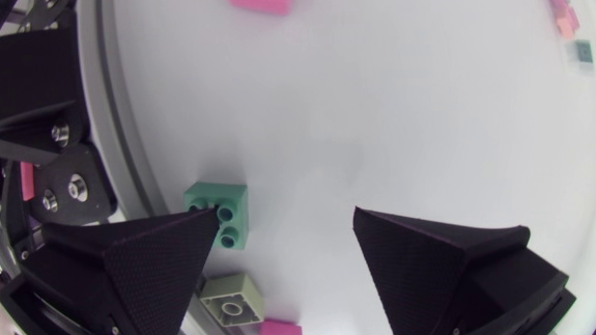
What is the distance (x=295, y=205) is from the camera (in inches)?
5.28

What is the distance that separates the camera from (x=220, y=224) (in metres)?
0.110

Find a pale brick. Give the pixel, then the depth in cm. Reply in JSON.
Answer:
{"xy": [230, 304], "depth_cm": 13.3}

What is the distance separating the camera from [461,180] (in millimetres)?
137

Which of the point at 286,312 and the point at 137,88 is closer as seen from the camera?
the point at 137,88

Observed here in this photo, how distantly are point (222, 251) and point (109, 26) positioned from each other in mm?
166

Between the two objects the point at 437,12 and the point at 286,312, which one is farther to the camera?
the point at 286,312

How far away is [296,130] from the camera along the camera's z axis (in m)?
0.123

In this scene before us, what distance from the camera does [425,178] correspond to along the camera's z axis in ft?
0.440

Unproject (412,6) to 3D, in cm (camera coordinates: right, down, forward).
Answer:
(7.1, -9.6, 10.7)

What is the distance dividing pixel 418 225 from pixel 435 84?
0.100 meters

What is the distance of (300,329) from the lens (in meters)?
0.154

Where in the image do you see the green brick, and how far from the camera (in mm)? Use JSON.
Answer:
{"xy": [238, 204], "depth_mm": 111}

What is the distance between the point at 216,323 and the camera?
0.441 ft

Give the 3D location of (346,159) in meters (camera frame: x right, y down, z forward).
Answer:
(0.027, -0.004, 0.128)

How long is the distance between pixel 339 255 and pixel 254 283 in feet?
0.201

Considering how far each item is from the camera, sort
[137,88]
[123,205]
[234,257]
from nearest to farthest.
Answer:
[123,205], [137,88], [234,257]

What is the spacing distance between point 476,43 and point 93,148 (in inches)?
9.37

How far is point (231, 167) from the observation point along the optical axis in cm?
12.7
